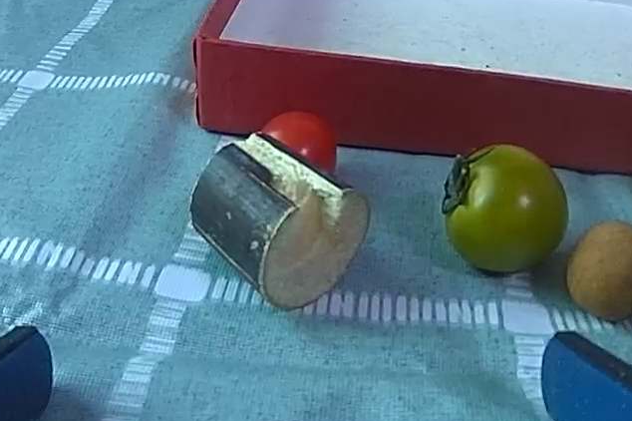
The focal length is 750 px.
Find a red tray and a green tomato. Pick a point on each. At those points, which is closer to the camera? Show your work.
Red tray: pixel (519, 115), depth ≈ 23.2 cm
Green tomato: pixel (506, 207), depth ≈ 18.8 cm
Depths: 18.8 < 23.2
Closer: green tomato
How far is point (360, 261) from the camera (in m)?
0.20
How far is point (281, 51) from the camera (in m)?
0.23
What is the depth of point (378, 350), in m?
0.17
